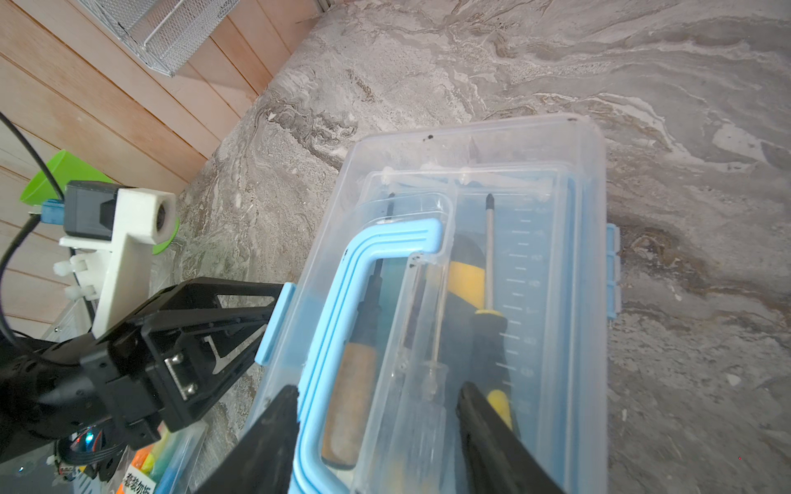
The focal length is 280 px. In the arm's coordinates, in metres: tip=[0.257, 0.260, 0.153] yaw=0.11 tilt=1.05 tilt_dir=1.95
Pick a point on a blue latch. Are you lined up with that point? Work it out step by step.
Blue latch: at (276, 325)
Where the gripper would land if lowered straight down: (454, 405)
Error right in the picture ~ -0.090 m
Error up in the picture ~ 0.043 m
Picture right, in the arm's axes = (cos(yaw), sin(yaw)) = (cos(0.11), sin(0.11)) = (0.994, 0.110)
Picture up, in the arm's axes = (-sin(yaw), cos(yaw)) = (-0.110, 0.994)
Move = error right * picture right + error up * picture up = -0.090 * (0.994, 0.110) + 0.043 * (-0.110, 0.994) = (-0.094, 0.033) m
New position = tip + move = (0.257, 0.260) + (-0.094, 0.033) = (0.163, 0.293) m
Length of the move = sqrt((-0.094)**2 + 0.033**2) = 0.100 m
Lined up (within 0.02 m)? 0.100 >= 0.02, so no
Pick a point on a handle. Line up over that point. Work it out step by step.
Handle: at (342, 320)
Where the gripper would land if lowered straight down: (454, 405)
Error right in the picture ~ -0.031 m
Error up in the picture ~ 0.036 m
Picture right, in the arm's axes = (cos(yaw), sin(yaw)) = (cos(0.11), sin(0.11)) = (0.994, 0.110)
Picture up, in the arm's axes = (-sin(yaw), cos(yaw)) = (-0.110, 0.994)
Move = error right * picture right + error up * picture up = -0.031 * (0.994, 0.110) + 0.036 * (-0.110, 0.994) = (-0.035, 0.032) m
New position = tip + move = (0.257, 0.260) + (-0.035, 0.032) = (0.222, 0.292) m
Length of the move = sqrt((-0.035)**2 + 0.032**2) = 0.047 m
Already lined up (within 0.02 m)? 0.047 >= 0.02, so no
